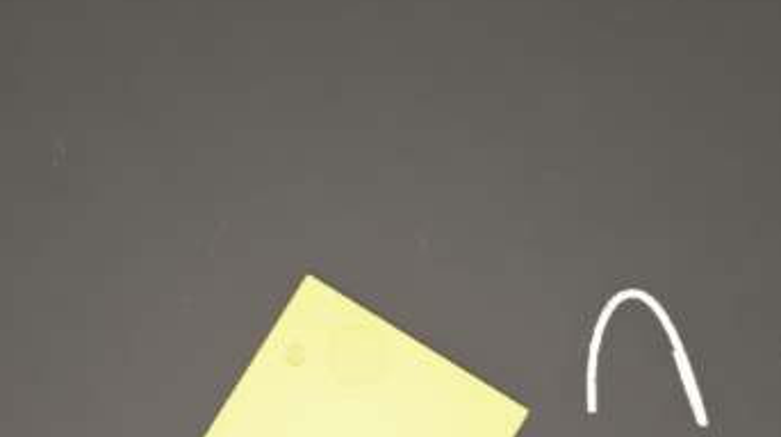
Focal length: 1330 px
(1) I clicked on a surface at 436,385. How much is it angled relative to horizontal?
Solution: Roughly 0°.
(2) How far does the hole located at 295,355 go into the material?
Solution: Roughly 0.011 metres.
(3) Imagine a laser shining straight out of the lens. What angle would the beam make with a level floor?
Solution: Roughly 78°.
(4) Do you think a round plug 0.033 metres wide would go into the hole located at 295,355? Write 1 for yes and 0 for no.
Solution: 0
